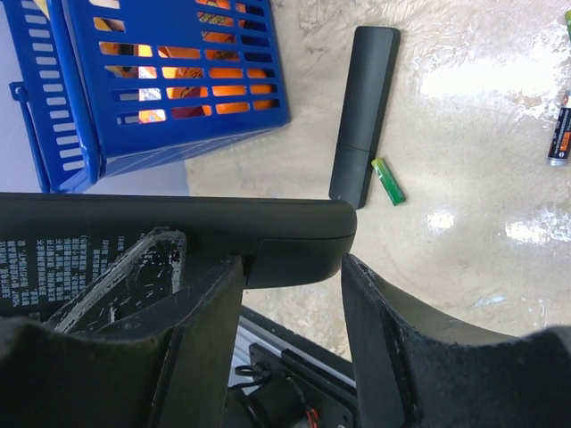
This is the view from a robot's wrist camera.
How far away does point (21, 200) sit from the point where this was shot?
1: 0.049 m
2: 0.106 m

2

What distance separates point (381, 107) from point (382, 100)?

0.006 m

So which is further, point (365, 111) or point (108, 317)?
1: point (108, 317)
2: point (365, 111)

2

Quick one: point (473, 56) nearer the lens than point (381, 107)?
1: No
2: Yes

2

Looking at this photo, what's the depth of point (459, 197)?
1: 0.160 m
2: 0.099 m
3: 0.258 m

3

